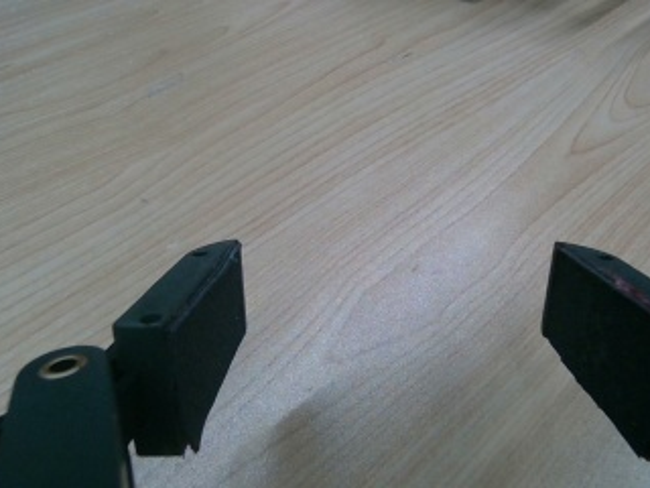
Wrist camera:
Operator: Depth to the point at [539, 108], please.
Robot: 0.194 meters
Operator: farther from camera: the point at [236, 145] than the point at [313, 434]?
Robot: yep
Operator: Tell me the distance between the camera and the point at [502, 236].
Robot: 0.149 meters
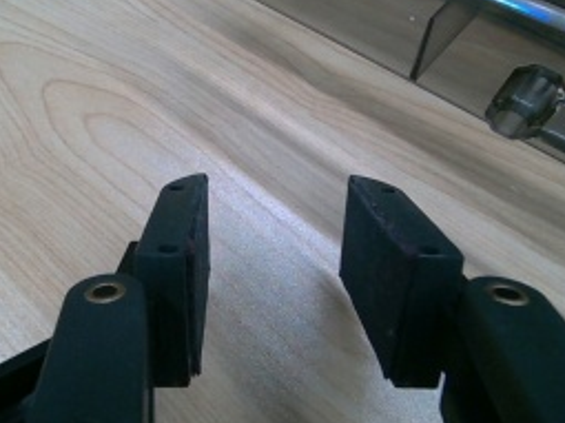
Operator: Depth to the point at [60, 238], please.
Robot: 0.117 meters
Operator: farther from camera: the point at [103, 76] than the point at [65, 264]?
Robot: yep
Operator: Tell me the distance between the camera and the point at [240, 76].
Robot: 0.151 meters
